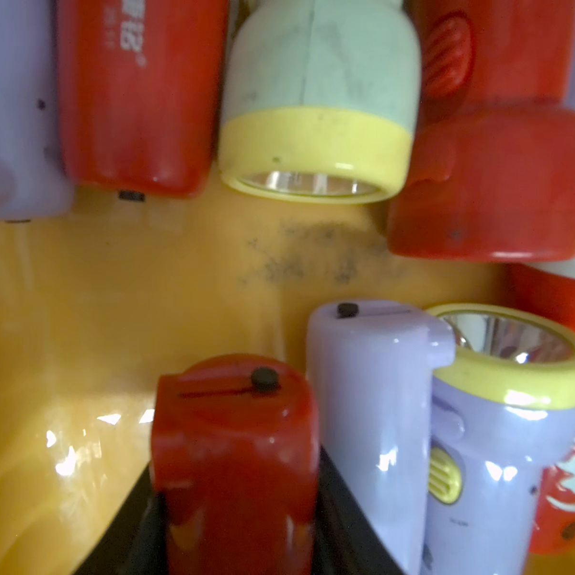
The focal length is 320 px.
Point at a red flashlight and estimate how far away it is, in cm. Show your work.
Pixel: (235, 434)
Opposite edges: (151, 464), (318, 464)
Size in pixels = 318 - 151 = 167 px
Physical size ≈ 3.5 cm
Depth = focal length * physical size / size in pixels = 320 * 3.5 / 167 = 6.7 cm
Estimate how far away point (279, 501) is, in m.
0.068
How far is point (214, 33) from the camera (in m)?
0.070
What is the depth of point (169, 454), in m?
0.066
